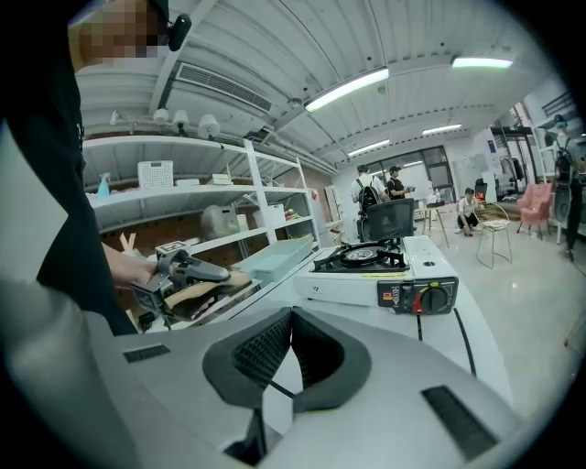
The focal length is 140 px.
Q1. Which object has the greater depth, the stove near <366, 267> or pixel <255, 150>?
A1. pixel <255, 150>

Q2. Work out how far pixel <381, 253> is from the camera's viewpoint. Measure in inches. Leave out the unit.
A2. 10.8

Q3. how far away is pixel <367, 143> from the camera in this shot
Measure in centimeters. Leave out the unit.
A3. 359.2

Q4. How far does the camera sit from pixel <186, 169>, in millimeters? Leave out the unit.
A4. 1161

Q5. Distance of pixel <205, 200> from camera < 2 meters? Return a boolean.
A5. true

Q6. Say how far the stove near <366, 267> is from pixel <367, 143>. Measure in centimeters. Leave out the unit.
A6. 503.4

